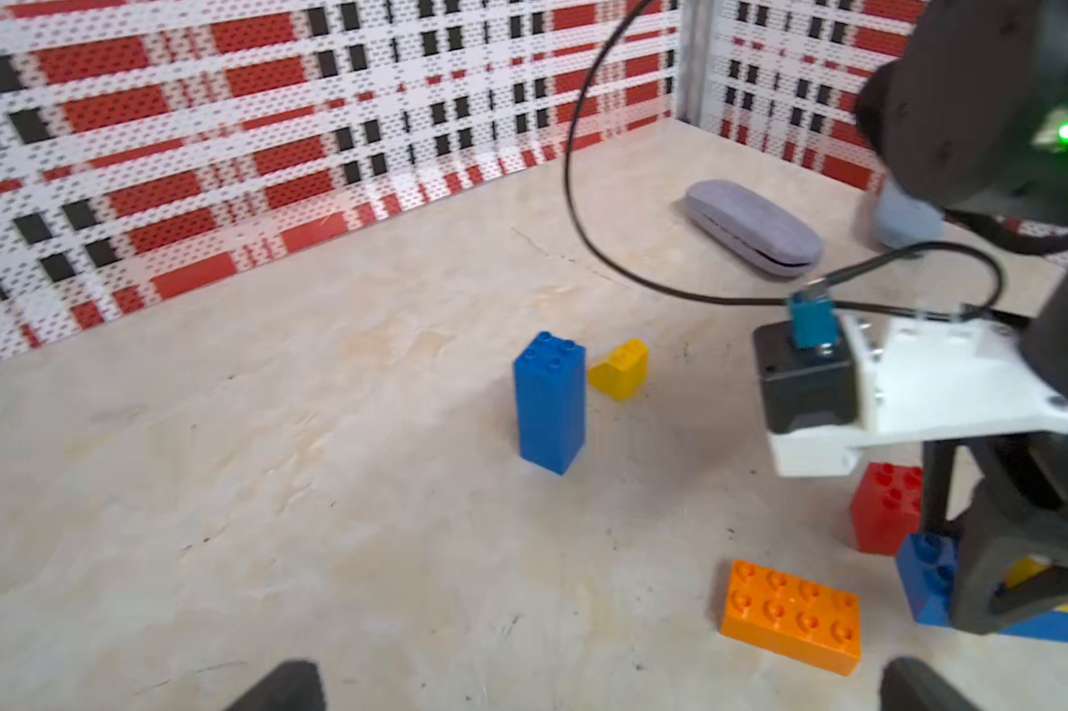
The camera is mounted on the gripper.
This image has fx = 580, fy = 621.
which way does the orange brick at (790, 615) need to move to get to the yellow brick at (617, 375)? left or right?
left
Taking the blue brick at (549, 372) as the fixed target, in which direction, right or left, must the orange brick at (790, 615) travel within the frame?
left
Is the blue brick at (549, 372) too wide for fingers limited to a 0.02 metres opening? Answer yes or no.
Yes
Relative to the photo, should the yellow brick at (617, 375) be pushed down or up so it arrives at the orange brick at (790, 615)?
down
